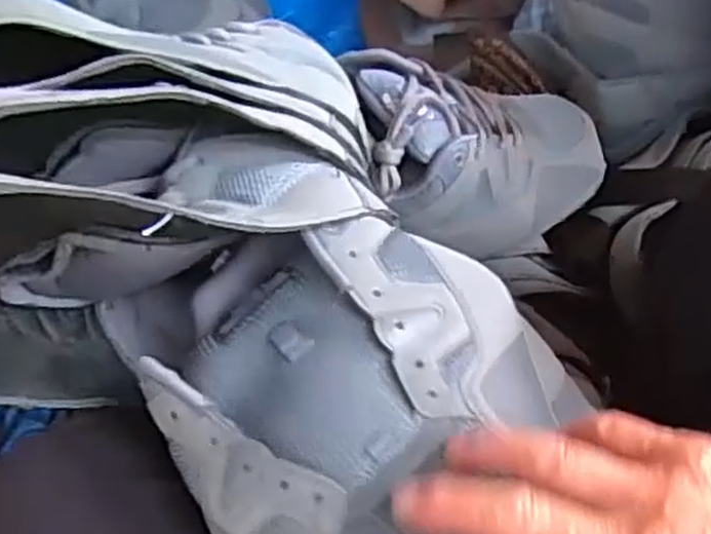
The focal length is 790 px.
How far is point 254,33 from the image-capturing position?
0.469 metres

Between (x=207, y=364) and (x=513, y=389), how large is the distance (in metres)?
0.131

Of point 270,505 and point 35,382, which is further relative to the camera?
point 35,382

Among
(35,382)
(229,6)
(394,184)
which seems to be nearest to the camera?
(35,382)

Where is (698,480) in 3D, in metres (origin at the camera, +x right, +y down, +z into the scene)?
(0.109, 0.068, 0.234)

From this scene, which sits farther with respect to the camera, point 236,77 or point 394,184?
point 394,184

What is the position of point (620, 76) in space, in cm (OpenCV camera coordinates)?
(22.8, -16.2, 66.6)

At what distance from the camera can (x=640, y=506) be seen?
0.769 ft

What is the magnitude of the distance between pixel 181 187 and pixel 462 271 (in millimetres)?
132

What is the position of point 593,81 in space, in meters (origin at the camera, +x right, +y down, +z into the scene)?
(0.202, -0.154, 0.658)

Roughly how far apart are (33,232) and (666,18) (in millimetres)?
512

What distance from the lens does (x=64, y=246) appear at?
0.334 m

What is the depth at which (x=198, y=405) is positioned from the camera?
0.325m

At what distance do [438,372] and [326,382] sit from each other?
0.046m

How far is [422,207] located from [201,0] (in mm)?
482

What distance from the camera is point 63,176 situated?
36.7 centimetres

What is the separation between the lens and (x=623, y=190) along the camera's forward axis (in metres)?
0.602

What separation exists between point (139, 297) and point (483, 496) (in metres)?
0.248

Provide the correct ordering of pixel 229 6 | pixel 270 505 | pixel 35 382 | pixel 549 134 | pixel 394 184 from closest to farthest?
pixel 270 505, pixel 35 382, pixel 394 184, pixel 549 134, pixel 229 6

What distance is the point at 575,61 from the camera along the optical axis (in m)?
0.667

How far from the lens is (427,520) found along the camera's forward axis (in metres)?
0.264

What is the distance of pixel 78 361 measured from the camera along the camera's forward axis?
38.8 cm
